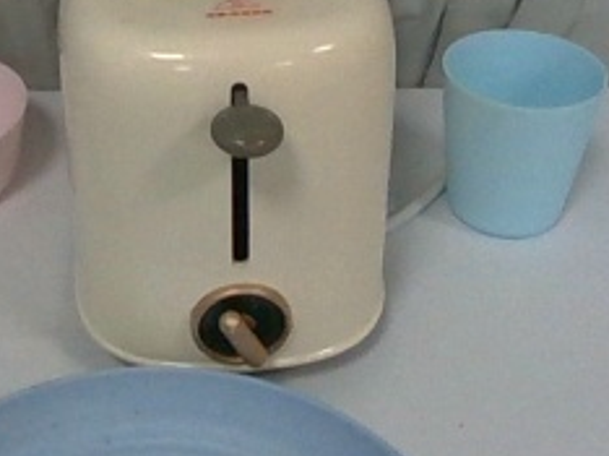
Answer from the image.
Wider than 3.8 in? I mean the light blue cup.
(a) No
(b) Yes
(a) No
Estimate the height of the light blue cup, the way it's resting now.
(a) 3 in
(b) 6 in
(a) 3 in
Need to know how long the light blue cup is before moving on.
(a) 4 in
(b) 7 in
(a) 4 in
